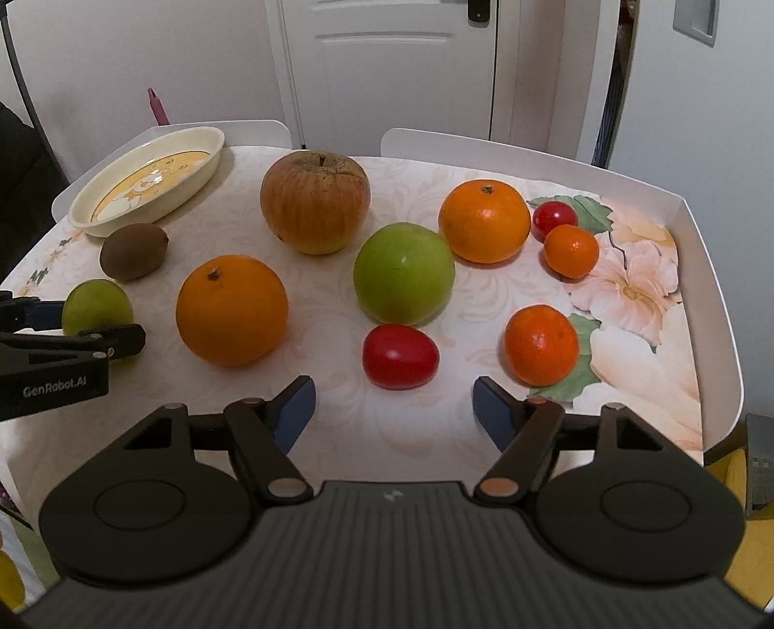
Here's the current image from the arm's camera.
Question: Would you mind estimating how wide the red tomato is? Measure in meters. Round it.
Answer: Roughly 0.04 m

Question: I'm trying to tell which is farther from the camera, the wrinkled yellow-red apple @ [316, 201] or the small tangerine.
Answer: The wrinkled yellow-red apple

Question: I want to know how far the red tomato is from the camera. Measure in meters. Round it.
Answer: Roughly 0.16 m

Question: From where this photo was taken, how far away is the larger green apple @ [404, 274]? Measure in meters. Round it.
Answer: Roughly 0.17 m

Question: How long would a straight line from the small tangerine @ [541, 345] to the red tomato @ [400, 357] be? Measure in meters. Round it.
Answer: Roughly 0.06 m

